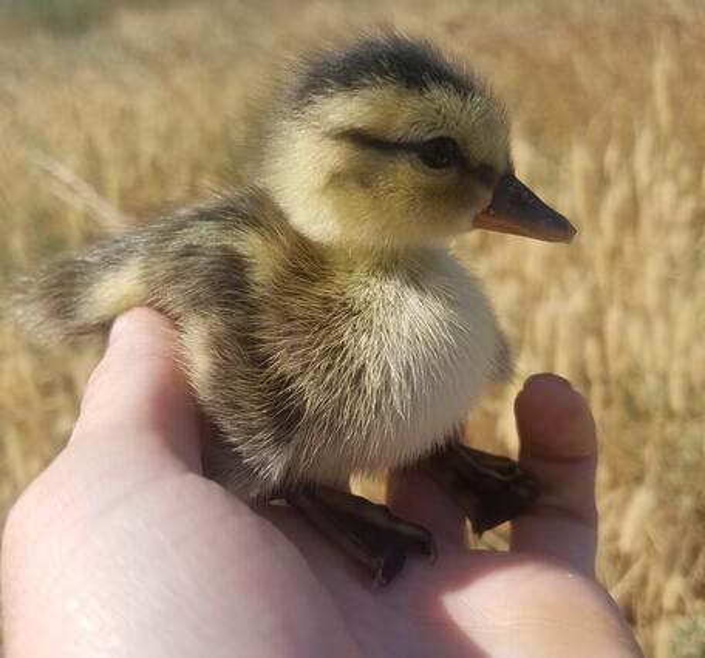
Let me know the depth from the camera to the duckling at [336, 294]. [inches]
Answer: 10.8in
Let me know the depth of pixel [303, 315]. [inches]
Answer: 10.7in
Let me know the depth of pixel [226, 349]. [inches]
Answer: 10.4in
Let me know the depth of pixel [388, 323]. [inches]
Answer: 10.8in
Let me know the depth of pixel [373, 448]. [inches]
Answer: 10.6in
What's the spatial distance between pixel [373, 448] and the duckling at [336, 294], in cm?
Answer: 2.9cm
